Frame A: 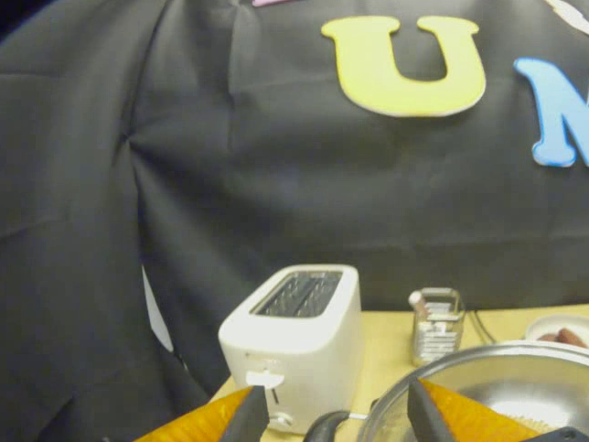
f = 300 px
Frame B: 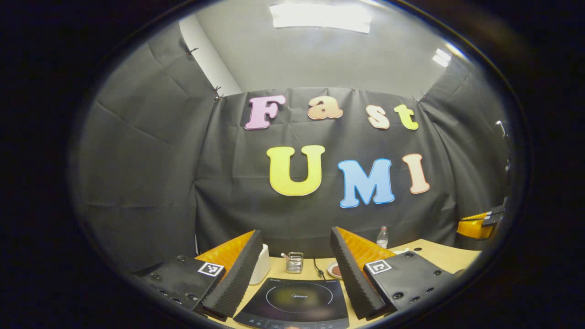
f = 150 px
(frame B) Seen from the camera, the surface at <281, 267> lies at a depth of 59.0 centimeters.
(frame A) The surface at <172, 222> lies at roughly 64.9 centimeters from the camera.
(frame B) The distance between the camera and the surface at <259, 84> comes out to 229.3 centimeters.
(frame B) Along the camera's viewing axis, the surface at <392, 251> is 57.7 centimeters out.
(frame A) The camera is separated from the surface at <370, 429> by 13.6 centimeters.
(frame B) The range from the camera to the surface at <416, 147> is 87.0 centimeters.
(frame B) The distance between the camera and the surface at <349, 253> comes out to 8.8 centimeters.
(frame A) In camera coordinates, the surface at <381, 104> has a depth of 51.2 centimeters.
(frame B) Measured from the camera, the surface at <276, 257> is 72.9 centimeters away.
